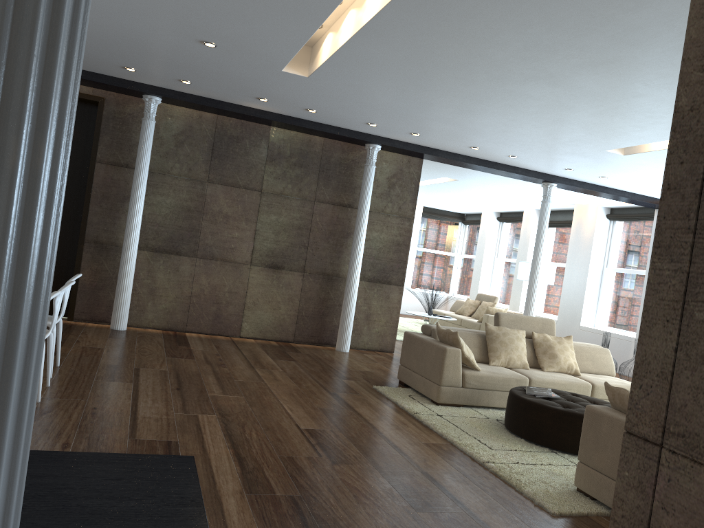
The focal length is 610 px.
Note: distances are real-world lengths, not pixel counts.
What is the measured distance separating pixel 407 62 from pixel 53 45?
4.97 meters

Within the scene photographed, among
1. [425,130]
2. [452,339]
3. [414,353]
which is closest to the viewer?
[452,339]

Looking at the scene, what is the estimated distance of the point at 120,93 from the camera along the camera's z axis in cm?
755

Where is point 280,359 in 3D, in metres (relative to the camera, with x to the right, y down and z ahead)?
(-0.84, 1.12, 7.12)

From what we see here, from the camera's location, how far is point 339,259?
8662 millimetres

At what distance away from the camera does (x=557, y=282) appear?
13.1m

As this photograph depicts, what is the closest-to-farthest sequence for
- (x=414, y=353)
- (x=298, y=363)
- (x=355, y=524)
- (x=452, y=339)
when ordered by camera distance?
(x=355, y=524)
(x=452, y=339)
(x=414, y=353)
(x=298, y=363)

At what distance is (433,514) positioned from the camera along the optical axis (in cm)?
329

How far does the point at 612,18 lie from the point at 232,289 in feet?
19.0

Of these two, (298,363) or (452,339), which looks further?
(298,363)

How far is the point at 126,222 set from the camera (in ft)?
24.6

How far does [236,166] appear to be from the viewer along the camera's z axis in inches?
320

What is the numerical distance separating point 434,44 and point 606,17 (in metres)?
1.29

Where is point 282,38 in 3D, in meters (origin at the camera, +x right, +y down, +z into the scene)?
(-0.57, -1.85, 5.01)

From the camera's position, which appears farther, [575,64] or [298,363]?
[298,363]

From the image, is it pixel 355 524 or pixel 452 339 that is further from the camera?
pixel 452 339

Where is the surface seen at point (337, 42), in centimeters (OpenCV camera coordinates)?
(-12, -185, 510)

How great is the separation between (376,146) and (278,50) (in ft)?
10.6

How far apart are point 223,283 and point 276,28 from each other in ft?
13.6

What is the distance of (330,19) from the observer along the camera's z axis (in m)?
5.23

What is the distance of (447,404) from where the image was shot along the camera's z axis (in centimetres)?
591

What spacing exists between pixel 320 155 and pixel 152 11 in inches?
152

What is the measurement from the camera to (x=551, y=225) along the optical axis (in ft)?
43.8
